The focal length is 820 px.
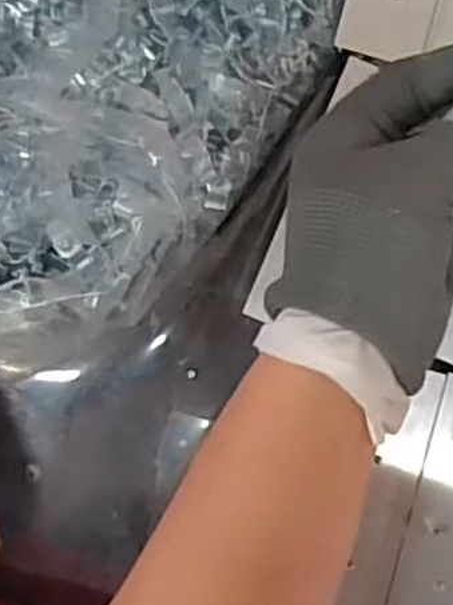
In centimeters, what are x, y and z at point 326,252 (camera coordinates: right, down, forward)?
(3.3, -1.7, 26.9)

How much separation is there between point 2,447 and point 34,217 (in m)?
0.115

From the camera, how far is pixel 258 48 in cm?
35.1

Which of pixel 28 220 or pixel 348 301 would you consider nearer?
pixel 348 301

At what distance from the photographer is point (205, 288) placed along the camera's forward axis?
1.317ft

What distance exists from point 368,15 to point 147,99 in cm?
10.4

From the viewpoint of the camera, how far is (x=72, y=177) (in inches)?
14.99

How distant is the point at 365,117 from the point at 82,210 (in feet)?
0.496

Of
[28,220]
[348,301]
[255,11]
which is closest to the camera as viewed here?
[348,301]

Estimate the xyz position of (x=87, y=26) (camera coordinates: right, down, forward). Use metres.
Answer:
(-0.059, -0.119, 0.361)

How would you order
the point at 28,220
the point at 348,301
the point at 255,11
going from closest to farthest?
1. the point at 348,301
2. the point at 255,11
3. the point at 28,220

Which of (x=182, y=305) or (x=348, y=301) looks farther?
(x=182, y=305)

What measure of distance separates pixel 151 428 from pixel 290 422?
6.28 inches

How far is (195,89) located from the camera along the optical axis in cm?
35.6

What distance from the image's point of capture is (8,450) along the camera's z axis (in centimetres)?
41.5

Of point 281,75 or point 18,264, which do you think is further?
point 18,264

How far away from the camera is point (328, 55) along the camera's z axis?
373mm

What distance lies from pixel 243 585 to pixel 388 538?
12.7 cm

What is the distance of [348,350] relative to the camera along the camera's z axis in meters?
0.261

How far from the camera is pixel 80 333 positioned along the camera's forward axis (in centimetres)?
40.5

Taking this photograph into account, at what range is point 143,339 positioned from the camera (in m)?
0.409

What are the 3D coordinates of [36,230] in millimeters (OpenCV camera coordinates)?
(-88, -34, 395)

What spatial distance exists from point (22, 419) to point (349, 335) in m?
0.212
